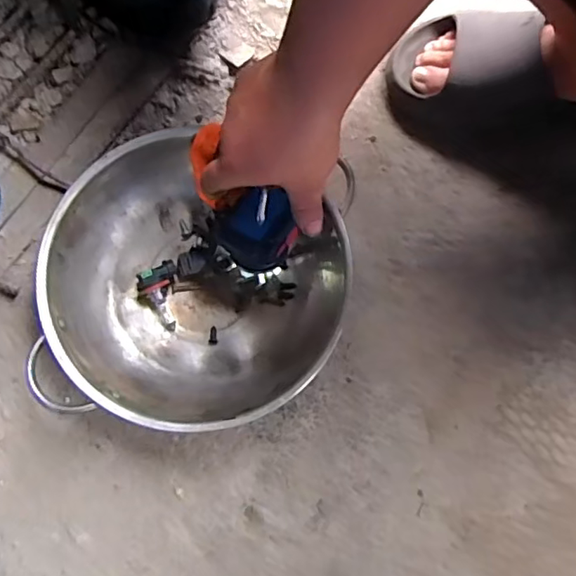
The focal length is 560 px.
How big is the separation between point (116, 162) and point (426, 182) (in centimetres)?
30.2

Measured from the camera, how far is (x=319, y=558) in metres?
0.487

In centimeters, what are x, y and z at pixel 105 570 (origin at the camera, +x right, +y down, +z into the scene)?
(-15.7, 24.2, 49.3)

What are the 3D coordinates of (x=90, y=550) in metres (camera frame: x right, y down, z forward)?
(-0.172, 0.228, 0.500)

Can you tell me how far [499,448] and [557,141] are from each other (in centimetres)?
31.1

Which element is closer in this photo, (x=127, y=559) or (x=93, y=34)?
(x=127, y=559)

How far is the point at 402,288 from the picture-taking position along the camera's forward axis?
54.3 cm

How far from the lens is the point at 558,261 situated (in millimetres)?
540

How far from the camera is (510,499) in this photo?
1.623 ft

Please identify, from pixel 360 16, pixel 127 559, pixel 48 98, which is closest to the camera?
pixel 360 16

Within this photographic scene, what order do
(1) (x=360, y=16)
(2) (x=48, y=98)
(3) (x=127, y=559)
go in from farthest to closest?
(2) (x=48, y=98) → (3) (x=127, y=559) → (1) (x=360, y=16)

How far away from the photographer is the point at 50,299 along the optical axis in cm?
48.2

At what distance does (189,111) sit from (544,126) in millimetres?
363

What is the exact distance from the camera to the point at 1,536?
19.82 inches

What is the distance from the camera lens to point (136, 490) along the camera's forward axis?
0.513m

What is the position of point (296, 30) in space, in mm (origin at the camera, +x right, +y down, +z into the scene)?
(5, -149, 318)

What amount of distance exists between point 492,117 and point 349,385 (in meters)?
0.305

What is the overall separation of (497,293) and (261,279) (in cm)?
22.6

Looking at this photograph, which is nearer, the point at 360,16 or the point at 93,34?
the point at 360,16

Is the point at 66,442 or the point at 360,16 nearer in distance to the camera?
the point at 360,16

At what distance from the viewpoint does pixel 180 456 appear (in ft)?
1.701

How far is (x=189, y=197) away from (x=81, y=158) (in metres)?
0.111

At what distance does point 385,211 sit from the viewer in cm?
56.2
